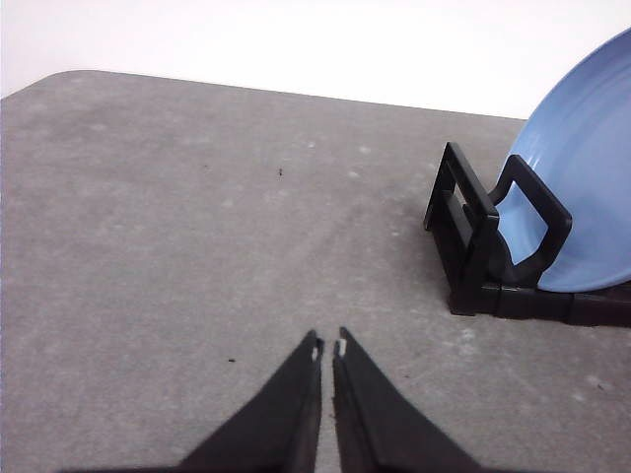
measured depth of the spot at pixel 243,209:
39.5 cm
farther item, the spot at pixel 355,220 vs the spot at pixel 185,91:
The spot at pixel 185,91
distance from camera to the spot at pixel 274,186:
43.8 cm
the spot at pixel 539,49 distance to camera:
66.1 cm
the spot at pixel 357,200 range from camera:
43.4 cm
